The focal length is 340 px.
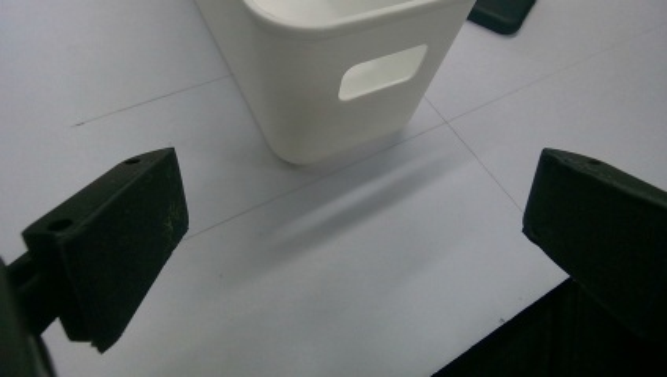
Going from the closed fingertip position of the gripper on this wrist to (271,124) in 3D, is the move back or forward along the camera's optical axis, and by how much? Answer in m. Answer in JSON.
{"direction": "forward", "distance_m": 0.055}

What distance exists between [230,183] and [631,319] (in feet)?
0.544

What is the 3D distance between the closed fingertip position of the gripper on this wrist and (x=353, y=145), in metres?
0.084

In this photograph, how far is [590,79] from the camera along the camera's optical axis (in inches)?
9.67

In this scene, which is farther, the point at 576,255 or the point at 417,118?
the point at 417,118

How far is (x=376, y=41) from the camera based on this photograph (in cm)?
12.1

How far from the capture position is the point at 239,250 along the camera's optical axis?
0.166 metres

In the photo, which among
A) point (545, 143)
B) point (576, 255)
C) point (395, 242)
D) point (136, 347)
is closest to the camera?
point (576, 255)

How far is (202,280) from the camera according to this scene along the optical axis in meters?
0.158

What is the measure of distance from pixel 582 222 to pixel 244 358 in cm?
13.3

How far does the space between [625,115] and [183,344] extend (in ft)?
0.987

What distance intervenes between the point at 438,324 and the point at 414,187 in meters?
0.072

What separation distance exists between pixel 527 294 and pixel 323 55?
149 mm

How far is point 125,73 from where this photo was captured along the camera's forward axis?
213 millimetres

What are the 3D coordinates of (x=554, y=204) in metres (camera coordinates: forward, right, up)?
(0.082, 0.054, -0.004)

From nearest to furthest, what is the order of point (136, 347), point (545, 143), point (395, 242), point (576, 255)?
1. point (576, 255)
2. point (136, 347)
3. point (395, 242)
4. point (545, 143)

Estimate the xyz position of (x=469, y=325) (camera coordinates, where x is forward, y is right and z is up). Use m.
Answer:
(0.159, 0.063, -0.064)

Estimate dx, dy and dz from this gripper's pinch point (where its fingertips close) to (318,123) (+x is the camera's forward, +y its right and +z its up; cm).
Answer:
(4.5, -1.1, 2.5)

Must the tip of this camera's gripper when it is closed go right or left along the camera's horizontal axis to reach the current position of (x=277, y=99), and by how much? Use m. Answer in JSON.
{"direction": "left", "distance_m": 0.027}

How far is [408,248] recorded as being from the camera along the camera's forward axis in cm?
17.4

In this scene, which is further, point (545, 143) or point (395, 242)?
point (545, 143)

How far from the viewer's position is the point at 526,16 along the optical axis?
0.273 metres

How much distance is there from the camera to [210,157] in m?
0.190

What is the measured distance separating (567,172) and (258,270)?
0.130 meters

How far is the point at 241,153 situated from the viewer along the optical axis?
7.59 inches

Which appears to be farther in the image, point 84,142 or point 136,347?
point 84,142

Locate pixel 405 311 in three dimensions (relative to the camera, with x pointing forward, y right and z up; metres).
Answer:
(0.159, 0.033, -0.057)
